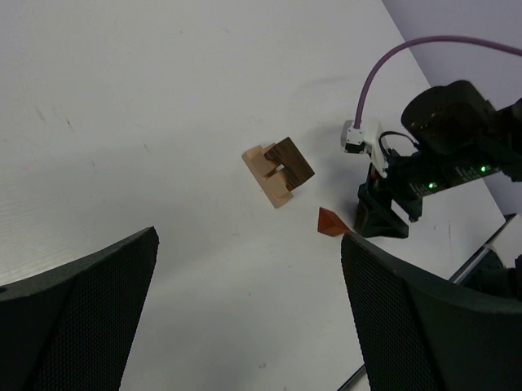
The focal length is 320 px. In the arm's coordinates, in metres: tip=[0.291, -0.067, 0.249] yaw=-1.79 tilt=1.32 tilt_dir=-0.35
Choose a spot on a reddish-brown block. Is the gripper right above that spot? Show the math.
Reddish-brown block: at (330, 226)
Spot straight below the gripper: (157, 290)
Error right in the picture ≈ 0.232 m
Error up in the picture ≈ 0.107 m
Picture right, in the arm's axes = (cos(yaw), sin(yaw)) = (cos(-1.79), sin(-1.79)) = (-0.217, -0.976)
Picture up, in the arm's axes = (-sin(yaw), cos(yaw)) = (0.976, -0.217)
Move = error right * picture right + error up * picture up = 0.232 * (-0.217, -0.976) + 0.107 * (0.976, -0.217) = (0.054, -0.250) m
New position = tip + move = (0.291, -0.067) + (0.054, -0.250) = (0.345, -0.317) m
Distance to move = sqrt(0.054^2 + (-0.250)^2) = 0.256 m
Lined up (within 0.02 m)? 0.256 >= 0.02, so no
